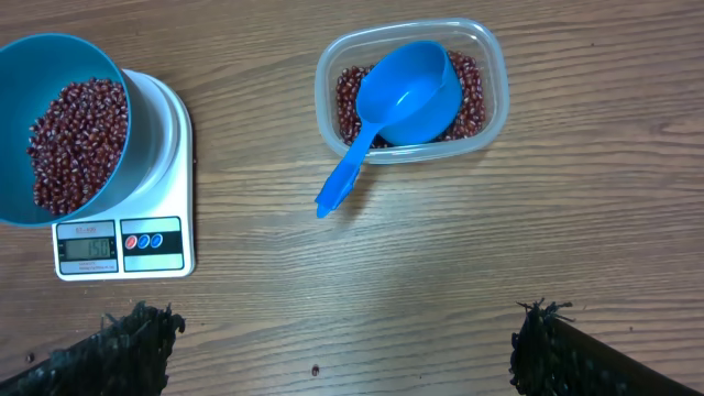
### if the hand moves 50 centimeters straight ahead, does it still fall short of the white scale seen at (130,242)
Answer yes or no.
No.

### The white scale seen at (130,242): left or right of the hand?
Left.

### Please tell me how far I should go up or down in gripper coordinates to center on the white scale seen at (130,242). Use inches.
Down: 5.0 inches.

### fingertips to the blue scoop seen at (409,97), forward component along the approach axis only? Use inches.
Around 11.1 inches.

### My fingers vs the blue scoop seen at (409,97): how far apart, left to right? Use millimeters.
Right: 57 millimeters.

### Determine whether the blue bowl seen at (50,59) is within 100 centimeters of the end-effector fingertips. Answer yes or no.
Yes.

